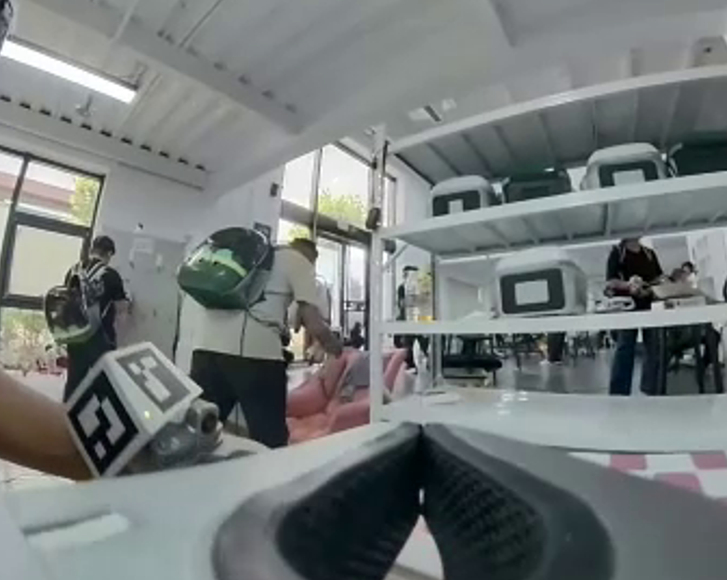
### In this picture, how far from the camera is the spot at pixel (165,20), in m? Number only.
1.76

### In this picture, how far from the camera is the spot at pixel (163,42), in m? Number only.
1.93

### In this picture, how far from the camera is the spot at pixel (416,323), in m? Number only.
1.37

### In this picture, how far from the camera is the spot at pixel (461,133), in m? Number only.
1.31

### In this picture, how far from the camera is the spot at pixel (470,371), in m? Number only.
2.27

